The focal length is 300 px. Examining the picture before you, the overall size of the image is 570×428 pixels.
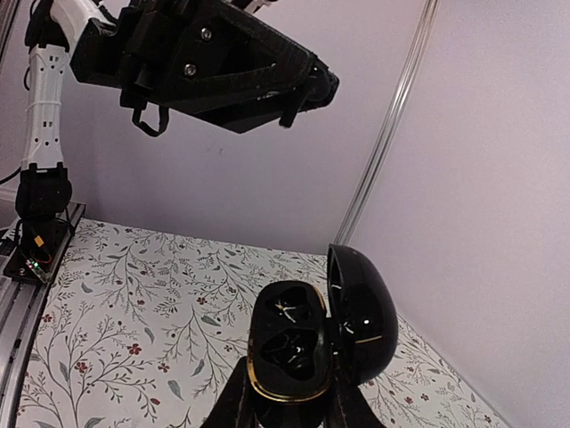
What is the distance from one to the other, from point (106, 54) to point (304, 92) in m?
0.202

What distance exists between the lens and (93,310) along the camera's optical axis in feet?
1.154

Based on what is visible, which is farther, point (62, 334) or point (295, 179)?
point (295, 179)

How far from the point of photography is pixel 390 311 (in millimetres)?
82

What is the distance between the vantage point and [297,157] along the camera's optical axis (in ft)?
2.556

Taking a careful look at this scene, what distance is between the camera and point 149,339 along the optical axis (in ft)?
1.163

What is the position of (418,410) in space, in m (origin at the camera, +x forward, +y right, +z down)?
(0.375, 0.207, 0.310)

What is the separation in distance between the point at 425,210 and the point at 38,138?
2.628 ft

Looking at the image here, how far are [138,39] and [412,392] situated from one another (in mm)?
562

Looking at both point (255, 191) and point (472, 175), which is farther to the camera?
point (255, 191)

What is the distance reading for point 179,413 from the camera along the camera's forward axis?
0.269m

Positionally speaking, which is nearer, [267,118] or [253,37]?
[253,37]

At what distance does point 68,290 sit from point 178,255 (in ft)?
0.815

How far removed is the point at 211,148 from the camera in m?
0.681

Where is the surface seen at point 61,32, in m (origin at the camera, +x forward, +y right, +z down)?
(0.319, -0.343, -0.275)

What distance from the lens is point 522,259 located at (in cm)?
46.1

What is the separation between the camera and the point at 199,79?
5.19 inches
